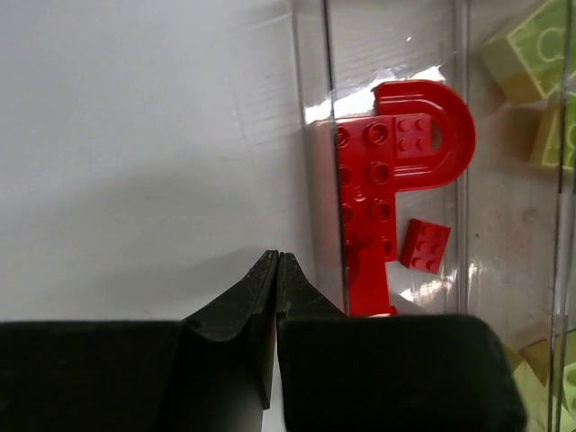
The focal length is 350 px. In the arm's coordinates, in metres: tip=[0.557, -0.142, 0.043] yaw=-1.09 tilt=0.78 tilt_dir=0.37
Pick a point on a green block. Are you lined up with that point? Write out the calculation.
Green block: at (523, 58)
Spot straight below the gripper: (273, 249)
Offset right in the picture ~ 0.111 m
Offset up in the picture ~ 0.087 m
Picture right, in the arm's axes = (cos(yaw), sin(yaw)) = (cos(-1.09), sin(-1.09)) = (0.462, -0.887)
Picture up, in the arm's axes = (-sin(yaw), cos(yaw)) = (0.887, 0.462)
Move = offset right * picture right + offset up * picture up = 0.111 * (0.462, -0.887) + 0.087 * (0.887, 0.462) = (0.128, -0.058) m
Goal = tip + move = (0.557, -0.142) + (0.128, -0.058) = (0.685, -0.200) m
Length of the move = sqrt(0.128**2 + (-0.058)**2) = 0.141 m
Lined up (within 0.02 m)? 0.141 >= 0.02, so no
